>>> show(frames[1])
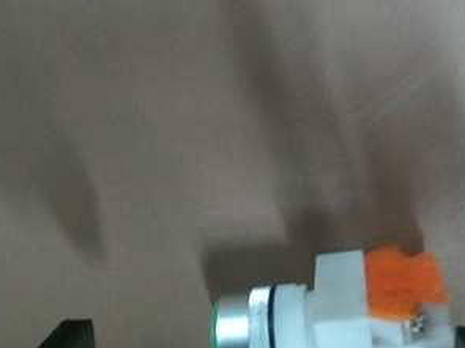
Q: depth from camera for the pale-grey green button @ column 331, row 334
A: It's about 15.0 cm away.
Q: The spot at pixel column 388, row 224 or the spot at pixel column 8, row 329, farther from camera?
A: The spot at pixel column 8, row 329 is more distant.
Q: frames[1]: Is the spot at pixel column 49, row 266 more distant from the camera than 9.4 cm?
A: yes
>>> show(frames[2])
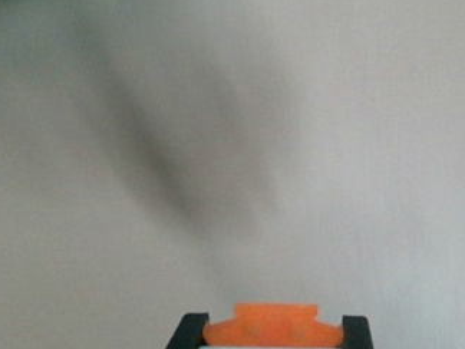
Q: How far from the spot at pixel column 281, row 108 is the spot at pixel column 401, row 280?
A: About 9.0 cm.
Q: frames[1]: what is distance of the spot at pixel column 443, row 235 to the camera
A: Depth: 17.3 cm.
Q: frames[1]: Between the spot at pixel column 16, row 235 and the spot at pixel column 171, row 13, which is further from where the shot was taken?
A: The spot at pixel column 16, row 235 sits farther back.
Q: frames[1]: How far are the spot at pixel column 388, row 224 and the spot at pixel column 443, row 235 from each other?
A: They're about 1.6 cm apart.
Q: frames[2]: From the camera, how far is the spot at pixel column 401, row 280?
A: Roughly 23.3 cm from the viewpoint.
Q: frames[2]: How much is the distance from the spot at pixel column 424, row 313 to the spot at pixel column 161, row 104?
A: I'd say 14.3 cm.
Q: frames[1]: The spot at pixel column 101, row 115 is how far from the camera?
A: Looks like 17.8 cm.
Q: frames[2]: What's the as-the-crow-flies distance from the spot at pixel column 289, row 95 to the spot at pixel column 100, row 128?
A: Looks like 7.4 cm.
